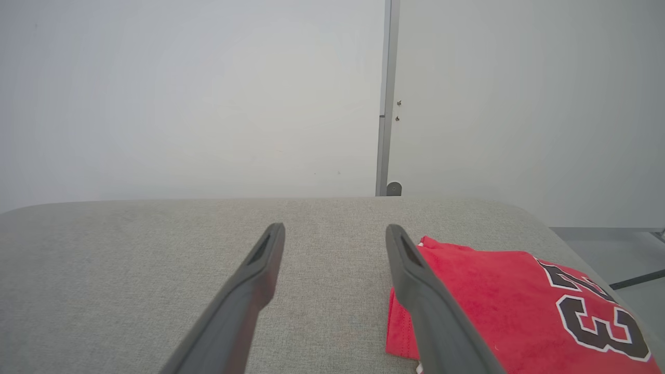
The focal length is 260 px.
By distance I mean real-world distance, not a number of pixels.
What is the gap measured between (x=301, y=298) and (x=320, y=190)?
465mm

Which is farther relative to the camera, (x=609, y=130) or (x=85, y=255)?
(x=609, y=130)

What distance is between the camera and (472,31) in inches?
22.55

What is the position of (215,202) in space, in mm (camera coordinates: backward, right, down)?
(-472, -215, 31)

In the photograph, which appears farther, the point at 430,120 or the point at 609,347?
the point at 430,120

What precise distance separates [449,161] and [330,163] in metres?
0.339

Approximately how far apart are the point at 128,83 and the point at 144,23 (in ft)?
0.503

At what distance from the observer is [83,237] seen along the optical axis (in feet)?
1.242

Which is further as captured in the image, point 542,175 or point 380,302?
point 542,175

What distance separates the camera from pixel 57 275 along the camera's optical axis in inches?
12.14

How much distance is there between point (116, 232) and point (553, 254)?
625mm

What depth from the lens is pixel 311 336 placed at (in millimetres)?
235

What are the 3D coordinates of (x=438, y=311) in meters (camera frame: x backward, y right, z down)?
(-0.066, 0.028, 0.033)

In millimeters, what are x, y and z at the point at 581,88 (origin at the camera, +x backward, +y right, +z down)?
(-613, 623, -245)

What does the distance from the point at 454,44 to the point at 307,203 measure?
50.7 cm

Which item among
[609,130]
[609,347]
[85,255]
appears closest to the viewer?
[609,347]

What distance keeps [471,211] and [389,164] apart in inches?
13.39

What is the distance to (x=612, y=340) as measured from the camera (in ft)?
0.642

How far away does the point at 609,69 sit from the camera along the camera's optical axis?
0.588 m

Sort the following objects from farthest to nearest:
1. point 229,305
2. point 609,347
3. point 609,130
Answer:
point 609,130, point 609,347, point 229,305

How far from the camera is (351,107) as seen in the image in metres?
0.610

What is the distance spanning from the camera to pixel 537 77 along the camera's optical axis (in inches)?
24.05

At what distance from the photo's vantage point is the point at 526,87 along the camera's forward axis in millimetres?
623
